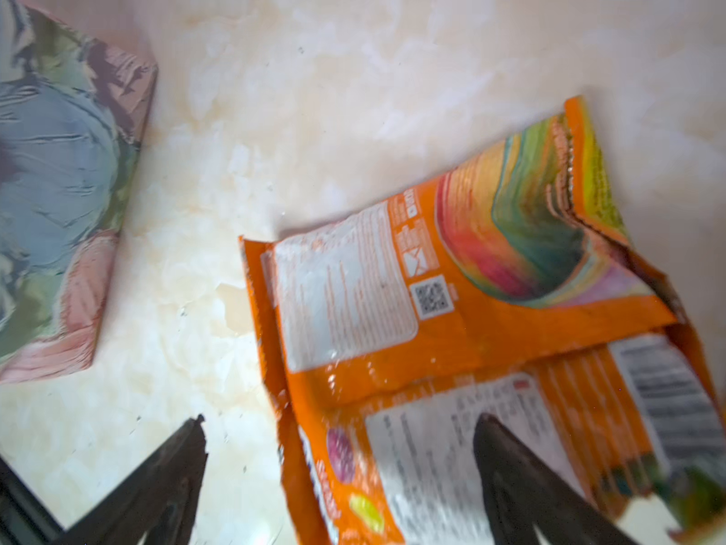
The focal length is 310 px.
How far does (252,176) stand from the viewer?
0.548 ft

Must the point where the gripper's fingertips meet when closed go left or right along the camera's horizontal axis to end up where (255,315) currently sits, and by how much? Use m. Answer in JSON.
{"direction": "left", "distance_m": 0.039}

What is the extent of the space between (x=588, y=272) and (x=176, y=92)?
23.2cm

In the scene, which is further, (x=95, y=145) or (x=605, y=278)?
(x=95, y=145)

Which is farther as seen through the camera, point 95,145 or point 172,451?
point 95,145

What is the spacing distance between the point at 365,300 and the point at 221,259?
0.351 feet

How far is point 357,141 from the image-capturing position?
0.148m

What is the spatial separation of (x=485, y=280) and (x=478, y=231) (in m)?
0.016

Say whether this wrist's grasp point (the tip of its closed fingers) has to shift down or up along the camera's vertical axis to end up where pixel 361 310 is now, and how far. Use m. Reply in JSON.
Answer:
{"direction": "up", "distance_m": 0.033}

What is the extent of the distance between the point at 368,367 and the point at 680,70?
0.479ft

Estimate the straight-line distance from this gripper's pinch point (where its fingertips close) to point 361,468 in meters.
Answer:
0.023

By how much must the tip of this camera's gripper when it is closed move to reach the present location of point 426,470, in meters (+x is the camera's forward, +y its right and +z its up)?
(0.009, 0.030, -0.014)

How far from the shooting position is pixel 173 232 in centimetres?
18.6

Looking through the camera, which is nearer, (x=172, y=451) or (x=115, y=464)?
(x=172, y=451)

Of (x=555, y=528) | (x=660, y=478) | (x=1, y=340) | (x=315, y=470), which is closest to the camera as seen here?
(x=555, y=528)

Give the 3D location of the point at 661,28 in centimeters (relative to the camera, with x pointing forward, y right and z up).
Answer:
(11.5, 10.6, 8.1)

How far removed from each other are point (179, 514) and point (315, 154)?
0.465ft

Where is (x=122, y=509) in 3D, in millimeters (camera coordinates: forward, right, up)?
(61, -50, -46)

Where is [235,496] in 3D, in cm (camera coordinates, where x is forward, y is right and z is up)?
(17.7, -7.4, -12.1)

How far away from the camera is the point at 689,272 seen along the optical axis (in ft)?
0.379

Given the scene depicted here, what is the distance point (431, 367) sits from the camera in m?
0.106

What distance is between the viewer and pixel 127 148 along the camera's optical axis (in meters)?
0.177

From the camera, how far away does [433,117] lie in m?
0.138

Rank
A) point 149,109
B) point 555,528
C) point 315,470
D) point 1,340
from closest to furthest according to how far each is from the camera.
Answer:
point 555,528, point 315,470, point 1,340, point 149,109

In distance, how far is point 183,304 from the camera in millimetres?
185

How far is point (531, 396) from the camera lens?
10.2 centimetres

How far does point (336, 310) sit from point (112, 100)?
17.6cm
